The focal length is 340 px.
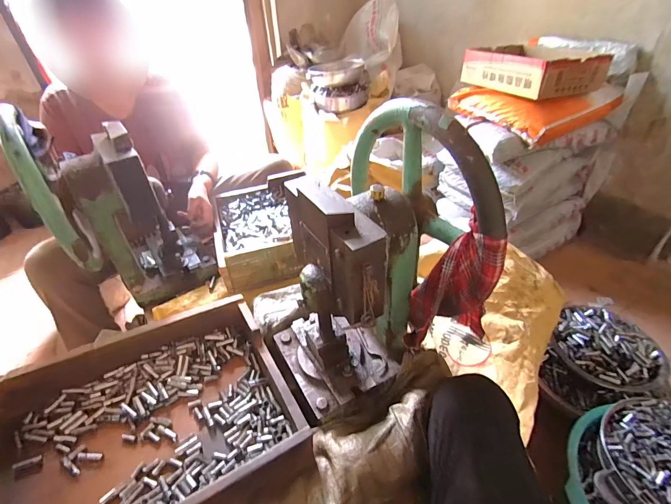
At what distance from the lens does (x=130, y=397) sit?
0.635 m

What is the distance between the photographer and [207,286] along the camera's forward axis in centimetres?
94.3

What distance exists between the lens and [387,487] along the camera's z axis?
546 millimetres

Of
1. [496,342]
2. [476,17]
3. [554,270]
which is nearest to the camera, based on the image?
[496,342]

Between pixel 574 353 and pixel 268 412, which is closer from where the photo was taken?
pixel 268 412

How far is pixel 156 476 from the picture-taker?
1.774ft

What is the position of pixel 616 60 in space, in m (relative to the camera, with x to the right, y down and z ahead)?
(1.015, -0.690, 1.262)

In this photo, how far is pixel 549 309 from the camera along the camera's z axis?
88.6 cm

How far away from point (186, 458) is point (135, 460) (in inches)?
3.31

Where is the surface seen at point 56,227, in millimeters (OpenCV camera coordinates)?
(-527, -46, 652)

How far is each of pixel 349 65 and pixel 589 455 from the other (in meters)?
1.876

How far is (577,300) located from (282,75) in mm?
1897

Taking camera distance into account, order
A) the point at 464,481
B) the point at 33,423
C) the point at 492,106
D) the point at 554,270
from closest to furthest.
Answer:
the point at 464,481
the point at 33,423
the point at 492,106
the point at 554,270

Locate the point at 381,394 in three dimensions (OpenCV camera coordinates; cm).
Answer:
(8.7, 27.5, 65.6)

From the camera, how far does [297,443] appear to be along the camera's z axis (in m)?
0.548

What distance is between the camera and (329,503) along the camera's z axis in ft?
1.697

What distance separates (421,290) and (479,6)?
6.147ft

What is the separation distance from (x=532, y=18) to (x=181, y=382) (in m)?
1.987

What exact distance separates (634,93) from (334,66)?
1.332 m

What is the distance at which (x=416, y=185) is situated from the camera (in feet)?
1.792

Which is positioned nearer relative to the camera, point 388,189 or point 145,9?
point 388,189

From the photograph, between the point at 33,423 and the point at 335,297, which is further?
the point at 33,423

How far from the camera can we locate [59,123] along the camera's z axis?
1.031m
